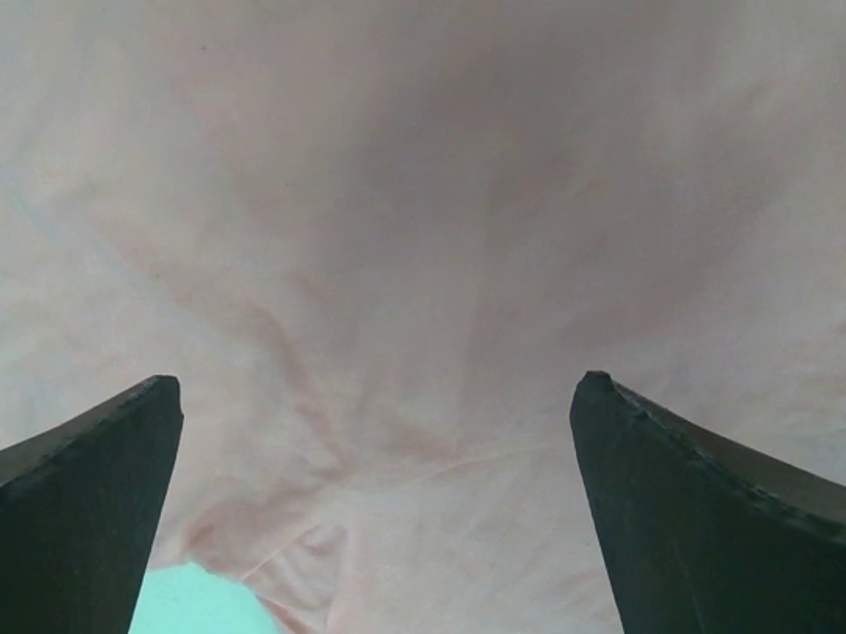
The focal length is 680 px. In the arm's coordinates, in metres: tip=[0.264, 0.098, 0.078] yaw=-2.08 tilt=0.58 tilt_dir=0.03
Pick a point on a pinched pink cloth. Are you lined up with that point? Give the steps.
Pinched pink cloth: pixel (369, 174)
Going straight down, the gripper lands at: (445, 289)
Error right in the image ≈ -0.023 m
Error up in the image ≈ 0.034 m
Image right, in the arm's axes = (cos(yaw), sin(yaw)) = (cos(-2.08), sin(-2.08)) = (-0.487, -0.873)
Image up, in the arm's axes = (-sin(yaw), cos(yaw)) = (0.873, -0.487)
Move = error right · image right + error up · image up = -0.023 · (-0.487, -0.873) + 0.034 · (0.873, -0.487) = (0.041, 0.004) m
Target = tip + move = (0.264, 0.098) + (0.041, 0.004) = (0.305, 0.102) m
Distance to move = √(0.041² + 0.004²) = 0.041 m
Lined up (within 0.02 m)? 0.041 ≥ 0.02, so no
